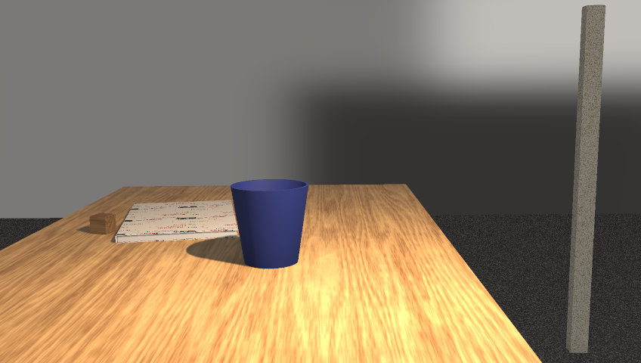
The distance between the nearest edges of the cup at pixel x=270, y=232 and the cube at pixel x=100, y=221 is 25 cm.
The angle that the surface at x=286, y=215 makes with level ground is 81°.
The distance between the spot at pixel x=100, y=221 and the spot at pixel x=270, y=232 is 32 cm.
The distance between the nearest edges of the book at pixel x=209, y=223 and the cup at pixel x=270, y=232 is 10 cm.
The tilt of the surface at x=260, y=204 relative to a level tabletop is 81°.
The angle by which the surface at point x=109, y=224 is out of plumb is 0°.
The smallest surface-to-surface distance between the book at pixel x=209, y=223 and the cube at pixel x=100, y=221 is 1 cm.
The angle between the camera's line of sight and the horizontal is 9°.
